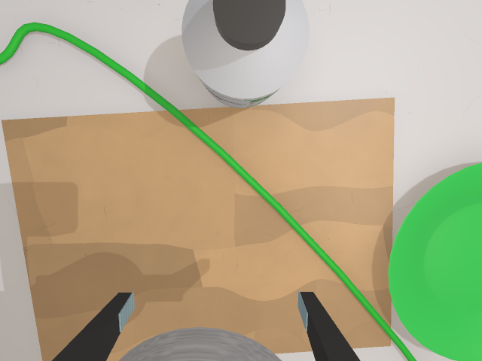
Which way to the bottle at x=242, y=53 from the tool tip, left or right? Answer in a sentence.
The bottle at x=242, y=53 lies to the gripper's right.
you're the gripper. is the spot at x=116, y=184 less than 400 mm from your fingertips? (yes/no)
Yes
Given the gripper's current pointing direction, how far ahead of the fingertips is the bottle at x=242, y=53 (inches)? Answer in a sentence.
Projected onto the approach axis, the distance from the fingertips to the bottle at x=242, y=53 comes to 0.7 in.
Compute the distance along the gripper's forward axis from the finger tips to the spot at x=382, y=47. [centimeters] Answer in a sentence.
The remaining forward travel before the fingers are even with the spot at x=382, y=47 is 14.2 cm.
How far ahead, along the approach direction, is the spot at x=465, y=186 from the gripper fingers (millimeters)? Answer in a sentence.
Along where the gripper points, the separation between its tips and the spot at x=465, y=186 is 126 mm.
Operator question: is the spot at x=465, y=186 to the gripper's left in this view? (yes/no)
No
